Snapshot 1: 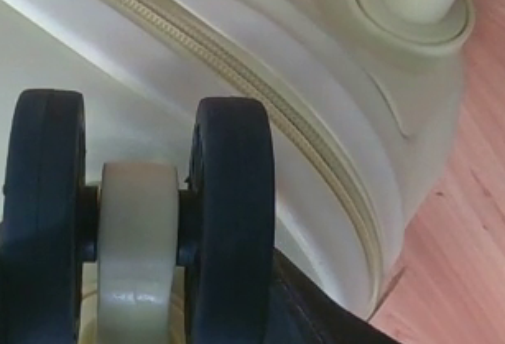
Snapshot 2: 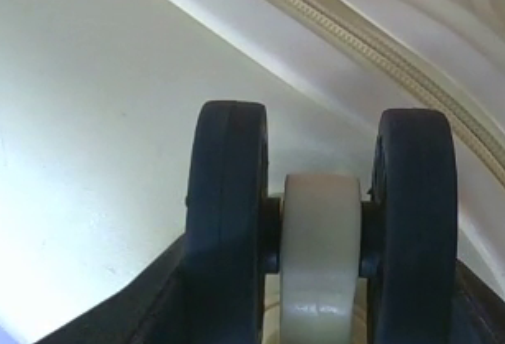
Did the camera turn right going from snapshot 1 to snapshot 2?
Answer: No.
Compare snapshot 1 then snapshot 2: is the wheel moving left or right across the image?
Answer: Right.
